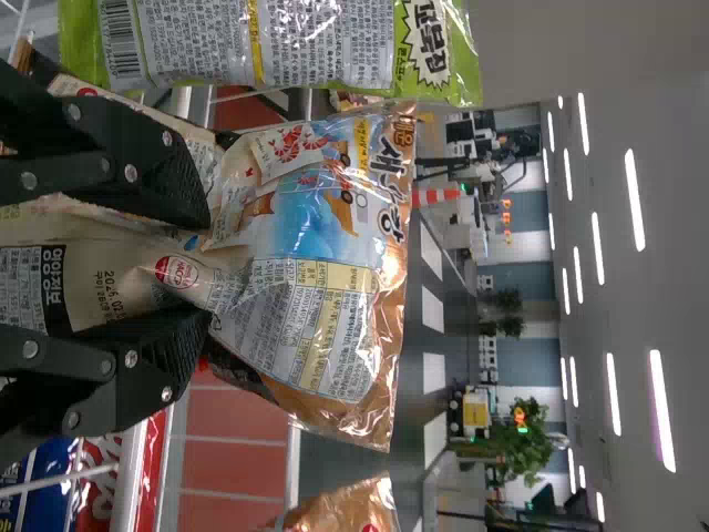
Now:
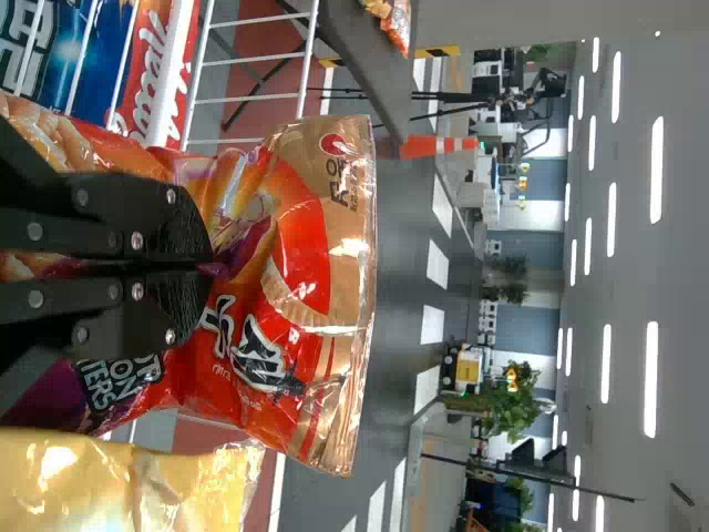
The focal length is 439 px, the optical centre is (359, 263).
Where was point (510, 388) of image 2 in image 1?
[520, 428]
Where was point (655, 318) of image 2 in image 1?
[656, 344]
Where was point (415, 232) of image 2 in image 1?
[407, 281]
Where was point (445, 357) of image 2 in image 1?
[450, 402]
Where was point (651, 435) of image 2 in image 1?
[672, 468]
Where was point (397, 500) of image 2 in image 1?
out of view
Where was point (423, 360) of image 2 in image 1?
[429, 410]
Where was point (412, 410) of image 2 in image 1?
[423, 465]
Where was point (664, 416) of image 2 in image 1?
[680, 446]
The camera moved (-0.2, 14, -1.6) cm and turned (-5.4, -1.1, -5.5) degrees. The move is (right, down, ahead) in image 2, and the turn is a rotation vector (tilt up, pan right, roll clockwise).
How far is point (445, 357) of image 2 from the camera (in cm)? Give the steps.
Same point in image 1: (450, 402)
Lens distortion: small
With the camera's turn undone = (450, 402) rotated by (5.4, 1.1, 5.5) degrees = (445, 366)
Disparity in y = 366 - 357 = 9 px, too small to triangulate
Depth ≈ 668.2 cm
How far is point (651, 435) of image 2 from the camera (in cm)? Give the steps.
Same point in image 1: (672, 468)
Lens distortion: small
With the camera's turn undone = (672, 468) rotated by (5.4, 1.1, 5.5) degrees = (653, 450)
Disparity in y = 450 - 435 = 15 px
Pixels from centre = 450 - 263 = 187 px
Depth = (focal length × move down - pixels from centre × move ahead) / disparity = (439 × 14 - 187 × (-1.6)) / 15 = (6146 - (-299.2)) / 15 = 6445.2 / 15 = 429.7 cm
